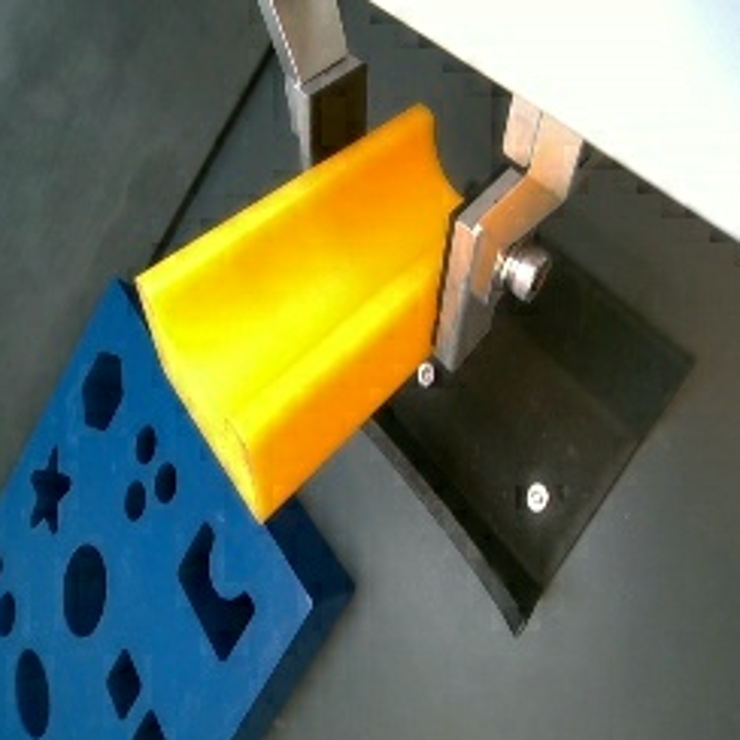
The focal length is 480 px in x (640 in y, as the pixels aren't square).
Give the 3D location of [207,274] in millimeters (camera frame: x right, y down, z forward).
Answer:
(-41, -18, 120)

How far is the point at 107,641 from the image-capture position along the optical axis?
0.284 metres

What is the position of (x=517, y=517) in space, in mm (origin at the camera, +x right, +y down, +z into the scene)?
(74, 56, 240)

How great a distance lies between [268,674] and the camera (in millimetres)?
237

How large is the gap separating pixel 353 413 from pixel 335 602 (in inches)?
6.10

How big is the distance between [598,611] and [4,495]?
1.314 ft

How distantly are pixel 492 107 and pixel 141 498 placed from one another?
0.287m

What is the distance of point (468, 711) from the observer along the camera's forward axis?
243 mm

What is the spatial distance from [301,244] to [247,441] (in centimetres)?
4.9

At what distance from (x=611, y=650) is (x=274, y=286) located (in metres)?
0.203

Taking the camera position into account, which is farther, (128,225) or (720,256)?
(128,225)

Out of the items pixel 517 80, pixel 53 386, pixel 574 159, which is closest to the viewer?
pixel 517 80

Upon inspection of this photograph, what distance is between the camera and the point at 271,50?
0.366 meters

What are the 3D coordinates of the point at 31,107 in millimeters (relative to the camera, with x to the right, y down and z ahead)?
(-243, -141, 333)

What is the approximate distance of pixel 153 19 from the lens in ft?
1.101

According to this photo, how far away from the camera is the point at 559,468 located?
23.6cm

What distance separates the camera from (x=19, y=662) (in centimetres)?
31.6

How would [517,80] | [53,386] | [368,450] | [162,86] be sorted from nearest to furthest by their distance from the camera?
[517,80]
[368,450]
[162,86]
[53,386]

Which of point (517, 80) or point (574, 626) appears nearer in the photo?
point (517, 80)

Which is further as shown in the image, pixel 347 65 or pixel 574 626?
pixel 574 626

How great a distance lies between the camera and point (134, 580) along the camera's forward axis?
0.924 feet

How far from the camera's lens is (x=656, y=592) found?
0.218m

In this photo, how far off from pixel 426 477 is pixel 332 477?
9.1 centimetres
